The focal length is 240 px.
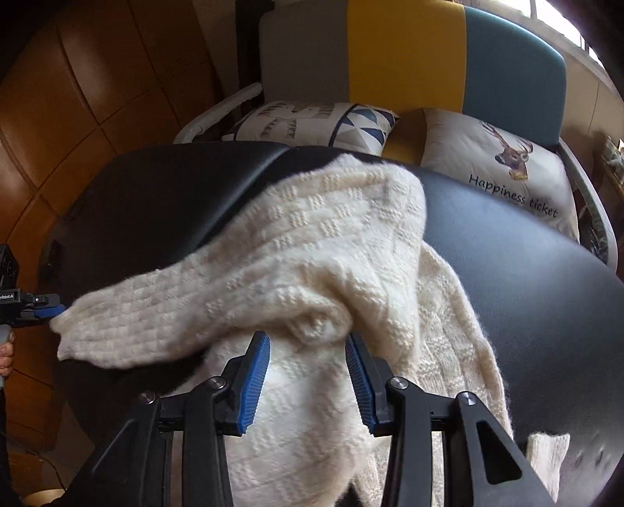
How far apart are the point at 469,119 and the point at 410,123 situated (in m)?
0.22

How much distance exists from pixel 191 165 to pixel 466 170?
2.048ft

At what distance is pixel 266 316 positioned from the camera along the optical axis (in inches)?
5.63

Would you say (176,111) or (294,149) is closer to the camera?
(294,149)

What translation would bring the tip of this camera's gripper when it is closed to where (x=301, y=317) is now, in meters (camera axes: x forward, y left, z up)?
(0.012, 0.005, 0.010)

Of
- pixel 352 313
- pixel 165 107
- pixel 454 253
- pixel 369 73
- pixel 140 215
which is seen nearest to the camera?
pixel 352 313

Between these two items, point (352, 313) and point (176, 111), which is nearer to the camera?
point (352, 313)

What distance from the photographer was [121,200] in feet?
1.39

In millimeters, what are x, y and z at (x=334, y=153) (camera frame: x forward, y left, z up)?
(341, -42, 184)

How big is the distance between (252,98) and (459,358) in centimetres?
106.5

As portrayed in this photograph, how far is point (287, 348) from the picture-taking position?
146mm

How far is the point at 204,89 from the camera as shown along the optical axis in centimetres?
104.0

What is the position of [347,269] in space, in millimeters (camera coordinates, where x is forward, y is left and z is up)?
(140, -24, 2)

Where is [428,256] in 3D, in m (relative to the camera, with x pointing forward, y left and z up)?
(0.197, -0.110, 0.014)

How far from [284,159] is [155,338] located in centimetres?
31.1

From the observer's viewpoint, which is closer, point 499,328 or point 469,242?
point 499,328

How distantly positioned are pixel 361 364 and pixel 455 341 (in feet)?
0.39

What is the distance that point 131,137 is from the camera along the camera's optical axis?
31.51 inches

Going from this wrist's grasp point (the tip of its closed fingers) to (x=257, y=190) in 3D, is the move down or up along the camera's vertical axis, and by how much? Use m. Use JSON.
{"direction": "up", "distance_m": 0.151}

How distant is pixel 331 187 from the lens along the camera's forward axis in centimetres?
19.4

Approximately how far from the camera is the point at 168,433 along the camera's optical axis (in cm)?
6.0

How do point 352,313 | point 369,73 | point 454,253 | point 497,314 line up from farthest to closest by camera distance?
1. point 369,73
2. point 454,253
3. point 497,314
4. point 352,313

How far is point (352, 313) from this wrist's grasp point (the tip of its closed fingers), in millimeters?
30

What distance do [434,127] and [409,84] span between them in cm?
19.9

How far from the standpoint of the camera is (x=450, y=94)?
19.46 inches

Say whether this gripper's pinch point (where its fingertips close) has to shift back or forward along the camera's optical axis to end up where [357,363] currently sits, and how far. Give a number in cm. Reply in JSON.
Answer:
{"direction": "back", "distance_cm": 3.6}

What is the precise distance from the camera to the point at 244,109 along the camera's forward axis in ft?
2.54
